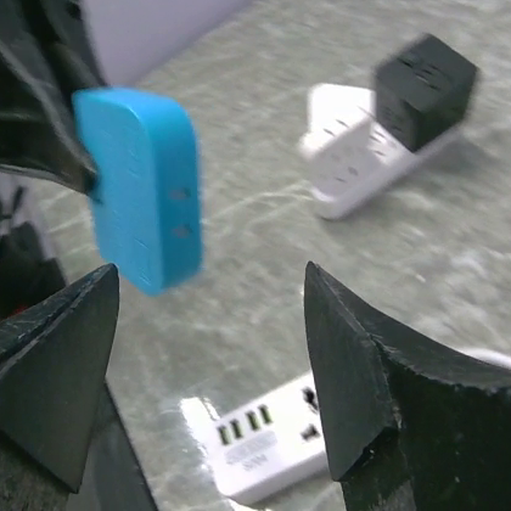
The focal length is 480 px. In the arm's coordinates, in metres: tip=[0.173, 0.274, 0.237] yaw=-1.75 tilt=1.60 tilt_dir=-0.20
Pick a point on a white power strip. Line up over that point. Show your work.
White power strip: pixel (267, 447)
Going straight down, the gripper lands at: (356, 463)
Gap right in the image ≈ -0.049 m
Gap up in the image ≈ 0.007 m
Image right, in the arm's axes = (cos(yaw), sin(yaw)) = (cos(-1.75), sin(-1.75)) = (-0.178, -0.984)
Image up, in the arm's axes = (-sin(yaw), cos(yaw)) = (0.984, -0.178)
Move = gap right * image right + gap up * image up = -0.049 * (-0.178, -0.984) + 0.007 * (0.984, -0.178) = (0.016, 0.047) m
Target = tip + move = (0.173, 0.274) + (0.016, 0.047) = (0.189, 0.321) m
Length of the move = sqrt(0.016^2 + 0.047^2) = 0.050 m
Already lined up (within 0.02 m)? 0.050 >= 0.02, so no
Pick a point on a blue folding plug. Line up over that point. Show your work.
Blue folding plug: pixel (136, 133)
Going straight down, the gripper lands at: (356, 463)
Gap right in the image ≈ -0.005 m
Gap up in the image ≈ 0.024 m
Image right, in the arm's axes = (cos(yaw), sin(yaw)) = (cos(-1.75), sin(-1.75)) = (-0.178, -0.984)
Image up, in the arm's axes = (-sin(yaw), cos(yaw)) = (0.984, -0.178)
Move = gap right * image right + gap up * image up = -0.005 * (-0.178, -0.984) + 0.024 * (0.984, -0.178) = (0.025, 0.001) m
Target = tip + move = (0.173, 0.274) + (0.025, 0.001) = (0.198, 0.275) m
Length of the move = sqrt(0.025^2 + 0.001^2) = 0.025 m
Already lined up (within 0.02 m)? 0.025 >= 0.02, so no
